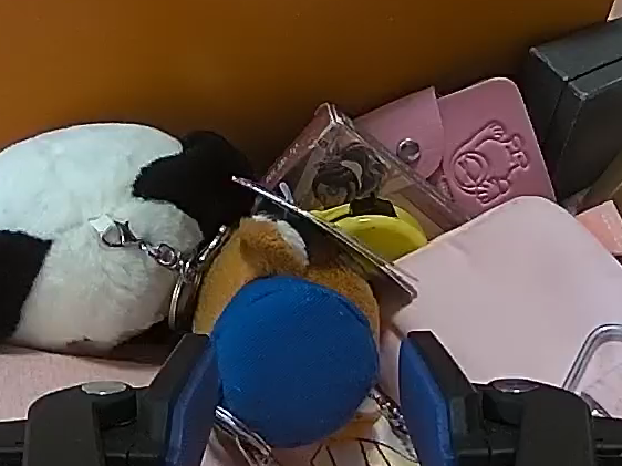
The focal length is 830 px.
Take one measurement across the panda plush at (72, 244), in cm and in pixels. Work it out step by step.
Physical size ≈ 6.9 cm
Edge pixels: (71, 353), (74, 125)
Size in the image = √((74 - 71)² + (353 - 125)²) = 228 px
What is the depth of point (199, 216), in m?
0.25
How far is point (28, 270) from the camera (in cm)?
22.3
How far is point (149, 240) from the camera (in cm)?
23.4
